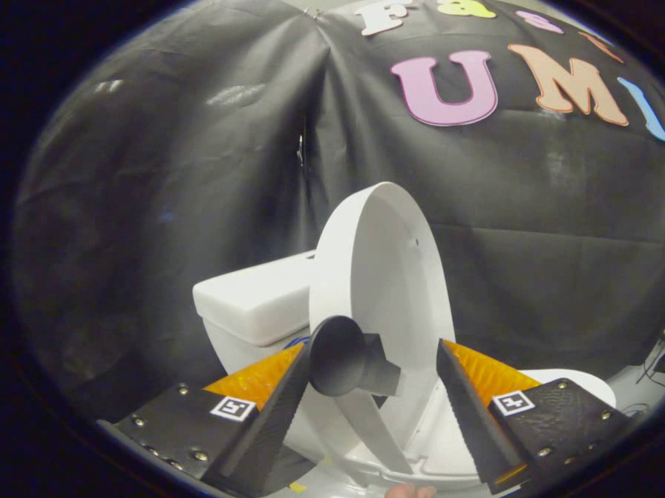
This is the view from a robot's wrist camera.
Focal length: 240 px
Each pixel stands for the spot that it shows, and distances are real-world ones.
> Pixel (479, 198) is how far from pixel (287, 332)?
about 56.7 cm
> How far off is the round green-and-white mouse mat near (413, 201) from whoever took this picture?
can't see any round green-and-white mouse mat
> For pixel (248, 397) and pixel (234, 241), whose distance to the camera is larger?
pixel (234, 241)
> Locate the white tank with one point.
(257, 301)
